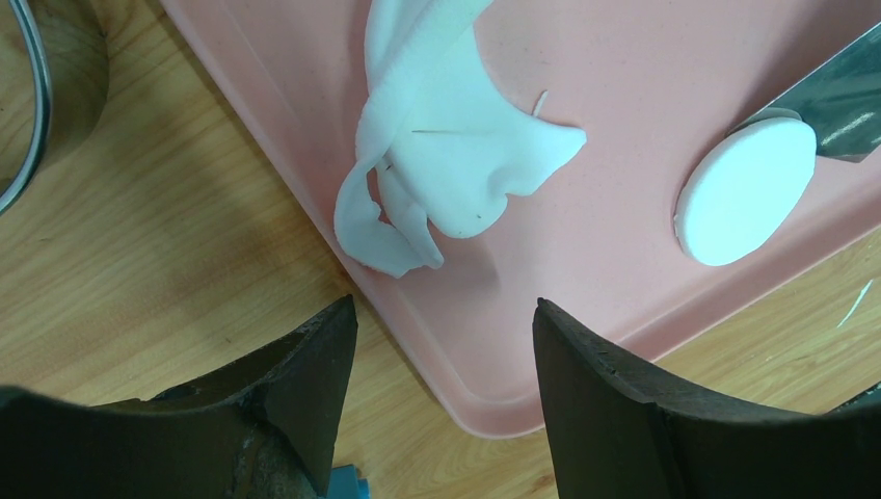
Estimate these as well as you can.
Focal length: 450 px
### Does the pink tray at (656,70) sit on the left-hand side of the gripper in this picture?
no

### Looking at this frame, how far are the fingertips from the ragged dough scrap at (460,151)?
2 inches

### Does the TCP fall short of the pink tray at (656,70) after 0.9 inches along its heading?
yes

